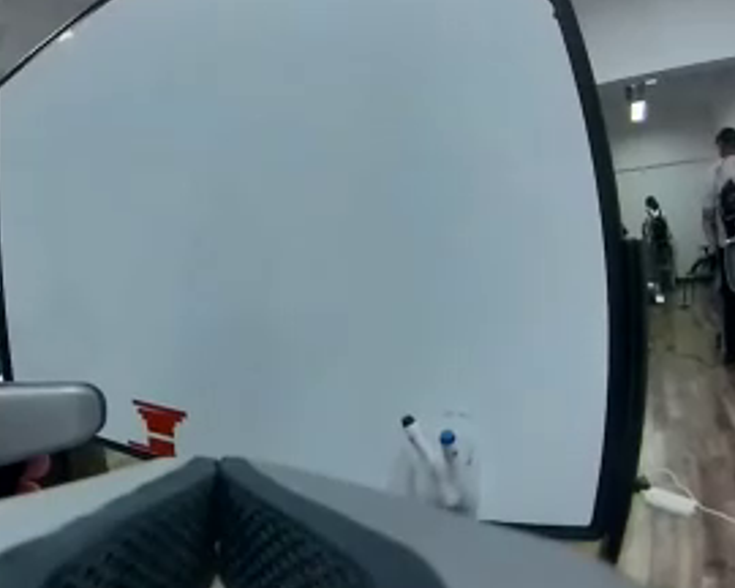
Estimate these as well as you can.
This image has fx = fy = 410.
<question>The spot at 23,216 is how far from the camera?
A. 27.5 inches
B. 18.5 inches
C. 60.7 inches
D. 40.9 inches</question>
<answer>A.</answer>
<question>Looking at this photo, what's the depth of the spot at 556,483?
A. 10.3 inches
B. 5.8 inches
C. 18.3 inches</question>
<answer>C.</answer>
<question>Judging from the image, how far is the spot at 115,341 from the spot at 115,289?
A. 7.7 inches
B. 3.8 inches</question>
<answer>B.</answer>
